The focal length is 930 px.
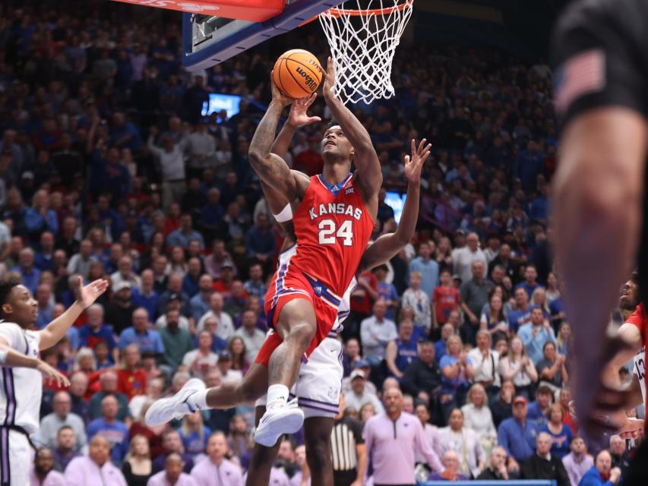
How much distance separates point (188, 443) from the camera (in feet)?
35.7

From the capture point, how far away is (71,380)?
10.8m

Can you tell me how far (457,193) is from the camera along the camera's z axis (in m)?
18.1

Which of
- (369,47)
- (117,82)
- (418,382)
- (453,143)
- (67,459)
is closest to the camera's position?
(369,47)

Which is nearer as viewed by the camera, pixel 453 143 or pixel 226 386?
pixel 226 386

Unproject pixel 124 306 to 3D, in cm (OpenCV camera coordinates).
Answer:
(-264, 84, 1227)

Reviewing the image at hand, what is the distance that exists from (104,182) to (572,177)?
13497 mm

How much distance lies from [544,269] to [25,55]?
9.85 meters

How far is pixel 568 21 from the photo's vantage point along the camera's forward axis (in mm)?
1729

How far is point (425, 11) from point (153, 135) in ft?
35.1

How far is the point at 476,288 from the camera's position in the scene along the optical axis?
1490 cm

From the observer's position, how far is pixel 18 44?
15.9 metres

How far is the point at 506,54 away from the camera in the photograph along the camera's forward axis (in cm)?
2489

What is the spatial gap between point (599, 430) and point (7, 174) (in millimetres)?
12896

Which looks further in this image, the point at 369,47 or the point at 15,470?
the point at 369,47

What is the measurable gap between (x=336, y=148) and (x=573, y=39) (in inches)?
196

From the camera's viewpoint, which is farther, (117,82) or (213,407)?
(117,82)

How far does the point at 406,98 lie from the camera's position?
20.2 metres

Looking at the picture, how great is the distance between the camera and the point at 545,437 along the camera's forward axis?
472 inches

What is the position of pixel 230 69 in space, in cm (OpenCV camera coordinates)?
(-190, -353, 1894)

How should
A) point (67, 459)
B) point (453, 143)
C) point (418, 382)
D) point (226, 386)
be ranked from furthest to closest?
point (453, 143) → point (418, 382) → point (67, 459) → point (226, 386)

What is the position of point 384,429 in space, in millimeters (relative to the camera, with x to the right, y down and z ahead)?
(732, 2247, 11225)

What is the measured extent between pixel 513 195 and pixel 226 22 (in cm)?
1230
